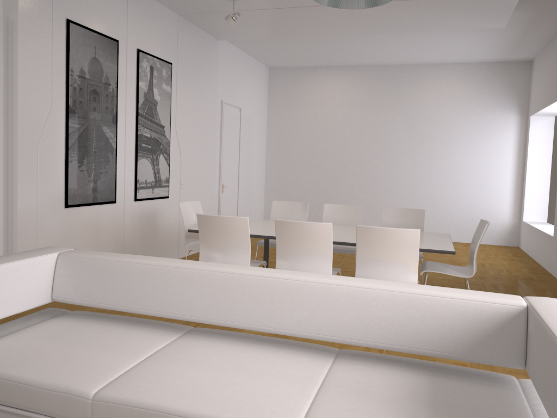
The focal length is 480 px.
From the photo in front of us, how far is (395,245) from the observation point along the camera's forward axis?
364 centimetres

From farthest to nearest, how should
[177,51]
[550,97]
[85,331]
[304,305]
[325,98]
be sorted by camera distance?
[325,98] → [550,97] → [177,51] → [85,331] → [304,305]

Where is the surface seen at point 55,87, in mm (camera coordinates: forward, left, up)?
(4426, 2049, 1023)

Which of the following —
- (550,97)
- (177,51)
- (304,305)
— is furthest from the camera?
(550,97)

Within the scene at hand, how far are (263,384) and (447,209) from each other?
27.9 feet

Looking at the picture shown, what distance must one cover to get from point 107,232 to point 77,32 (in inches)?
81.6

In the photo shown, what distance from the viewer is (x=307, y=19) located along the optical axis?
6.44 metres

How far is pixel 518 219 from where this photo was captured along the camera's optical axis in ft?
30.2

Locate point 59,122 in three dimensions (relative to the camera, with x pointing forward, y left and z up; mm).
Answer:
(4497, 2046, 715)

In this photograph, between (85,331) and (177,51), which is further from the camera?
(177,51)

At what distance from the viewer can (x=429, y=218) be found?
9693mm

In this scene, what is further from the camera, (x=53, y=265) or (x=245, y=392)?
(x=53, y=265)

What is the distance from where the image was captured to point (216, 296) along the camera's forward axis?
225 cm

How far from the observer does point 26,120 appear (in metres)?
4.14

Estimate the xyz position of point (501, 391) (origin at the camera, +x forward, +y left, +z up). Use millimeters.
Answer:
(1851, -857, -739)

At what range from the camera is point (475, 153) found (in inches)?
369

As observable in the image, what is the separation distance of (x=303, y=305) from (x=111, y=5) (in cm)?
435

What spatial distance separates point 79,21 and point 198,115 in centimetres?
264

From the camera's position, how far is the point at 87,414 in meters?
1.72

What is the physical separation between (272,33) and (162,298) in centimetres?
567

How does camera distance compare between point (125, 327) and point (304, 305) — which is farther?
point (125, 327)

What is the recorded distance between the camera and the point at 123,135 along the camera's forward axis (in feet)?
17.8

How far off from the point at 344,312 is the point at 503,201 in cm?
827
